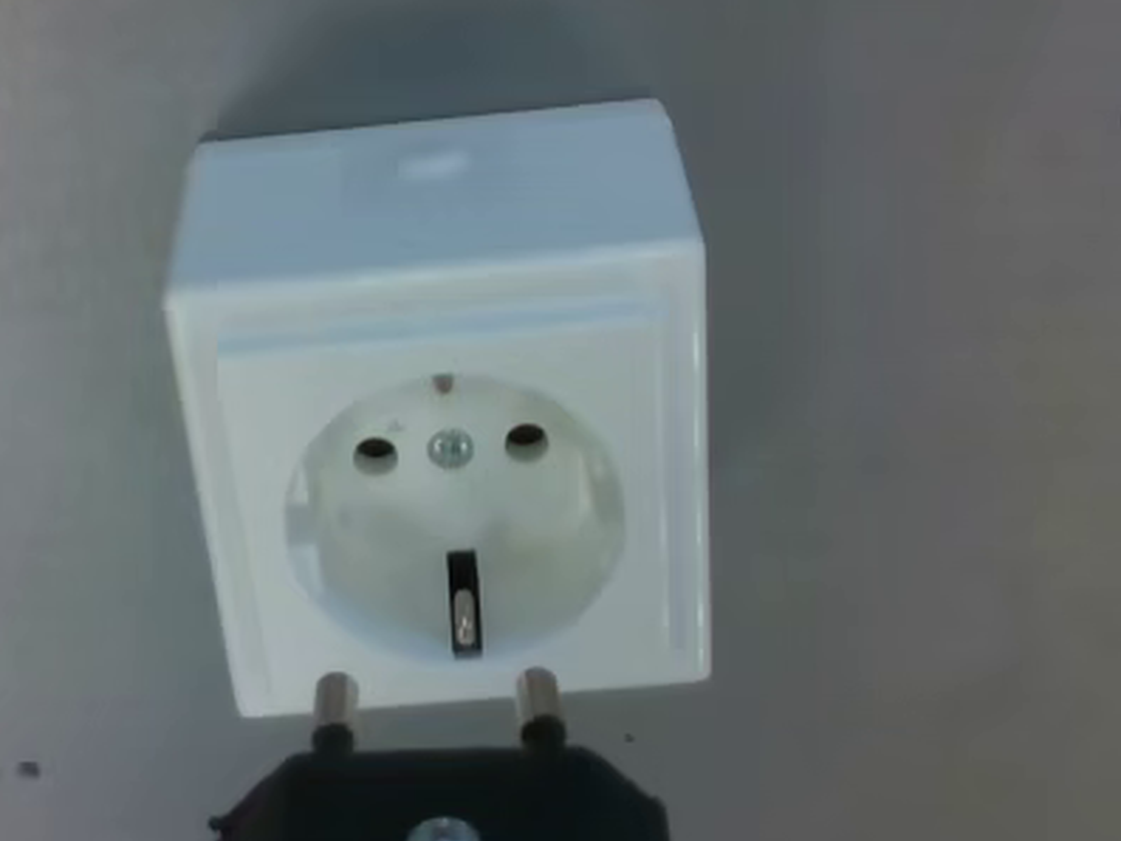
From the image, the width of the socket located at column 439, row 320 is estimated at 5.8cm.
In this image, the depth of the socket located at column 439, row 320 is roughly 18.8cm.
